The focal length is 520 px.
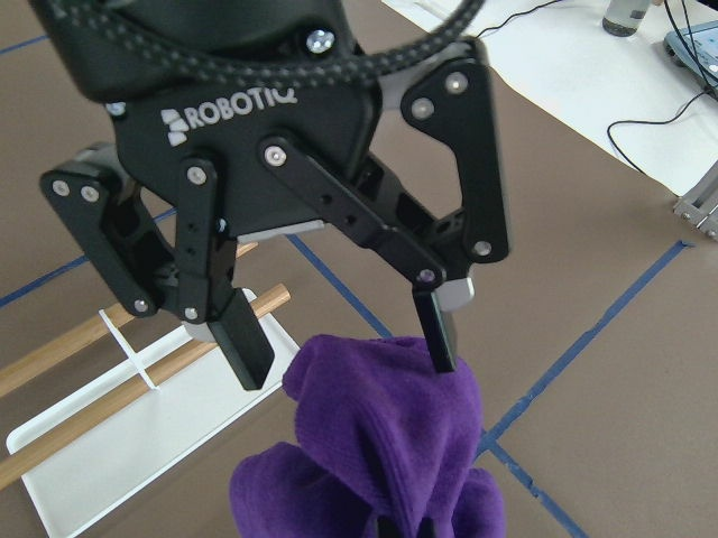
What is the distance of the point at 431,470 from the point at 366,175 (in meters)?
0.096

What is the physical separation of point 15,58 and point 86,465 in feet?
1.992

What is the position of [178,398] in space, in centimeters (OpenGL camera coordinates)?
(-16.5, -12.0, -47.2)

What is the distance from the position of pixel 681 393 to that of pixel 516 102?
0.431m

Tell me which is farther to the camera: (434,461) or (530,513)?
(530,513)

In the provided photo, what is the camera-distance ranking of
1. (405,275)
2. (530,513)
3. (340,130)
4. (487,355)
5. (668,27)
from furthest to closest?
(668,27)
(487,355)
(530,513)
(405,275)
(340,130)

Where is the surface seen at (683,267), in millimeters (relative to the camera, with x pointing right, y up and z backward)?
(364, 0, -583)

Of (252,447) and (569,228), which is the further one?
(569,228)

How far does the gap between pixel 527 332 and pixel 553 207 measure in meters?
0.179

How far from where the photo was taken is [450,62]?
0.422ft

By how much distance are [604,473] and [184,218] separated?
1.452 ft

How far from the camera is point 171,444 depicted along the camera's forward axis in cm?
44.9

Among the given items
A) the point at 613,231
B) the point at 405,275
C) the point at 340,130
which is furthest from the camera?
the point at 613,231

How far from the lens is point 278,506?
18.3 centimetres

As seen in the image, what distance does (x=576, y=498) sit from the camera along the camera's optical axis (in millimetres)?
440

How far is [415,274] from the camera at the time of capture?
0.166 metres

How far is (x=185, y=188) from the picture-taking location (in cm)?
15.3

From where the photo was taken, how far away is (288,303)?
534 millimetres

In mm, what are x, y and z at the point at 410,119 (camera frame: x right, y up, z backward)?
(13, 40, -138)

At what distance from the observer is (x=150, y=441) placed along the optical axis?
0.450 meters

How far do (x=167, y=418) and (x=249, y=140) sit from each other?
385 mm

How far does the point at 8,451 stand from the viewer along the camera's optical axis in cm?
44.1

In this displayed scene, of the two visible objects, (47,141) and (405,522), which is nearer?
(405,522)
